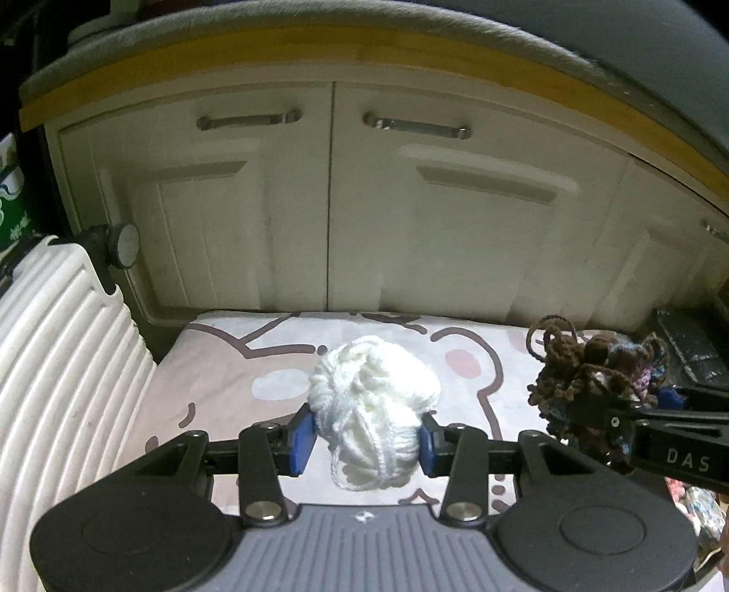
[INFO] pixel (178, 194) distance from lens (inches): 12.7
[INFO] pixel (414, 123) camera range (inches): 10.9
[INFO] pixel (299, 433) observed depth (inches): 4.4
[INFO] farther one between pixel (503, 106) and pixel (129, 202): pixel (129, 202)
[INFO] pixel (299, 433) → pixel (178, 194) length (inches): 13.5
[INFO] pixel (305, 143) camera range (inches): 11.7
